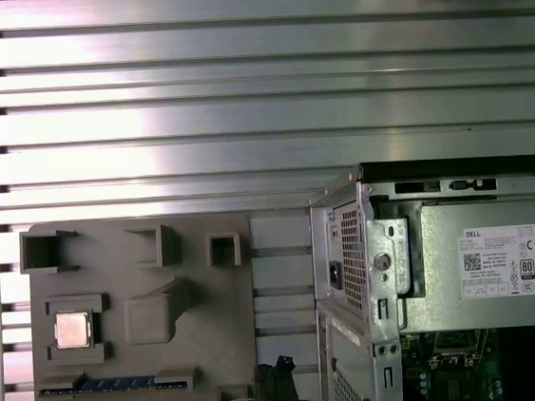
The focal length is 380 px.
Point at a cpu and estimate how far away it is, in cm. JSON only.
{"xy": [73, 329], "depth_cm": 35.8}
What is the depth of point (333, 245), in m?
0.352
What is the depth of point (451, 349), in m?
0.362
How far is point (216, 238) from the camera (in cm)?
34.3
